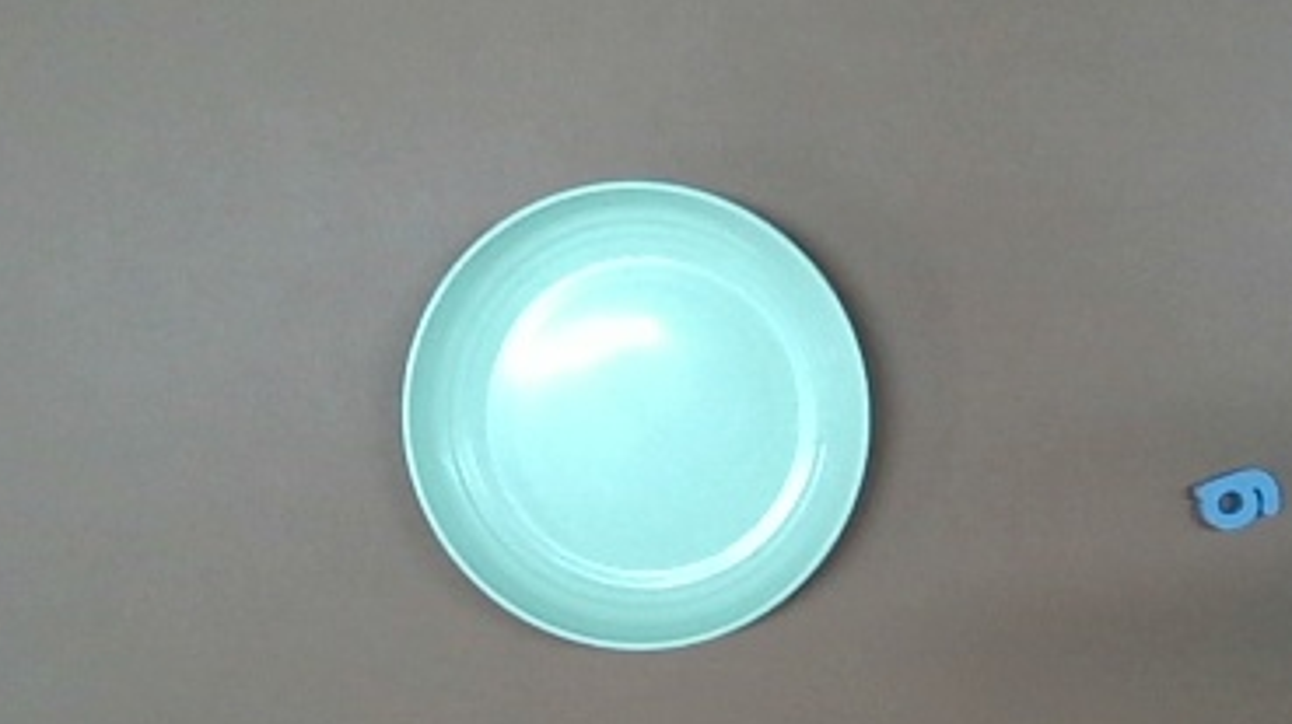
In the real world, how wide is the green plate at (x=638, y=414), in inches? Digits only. 7.8
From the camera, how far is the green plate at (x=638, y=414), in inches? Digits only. 23.5
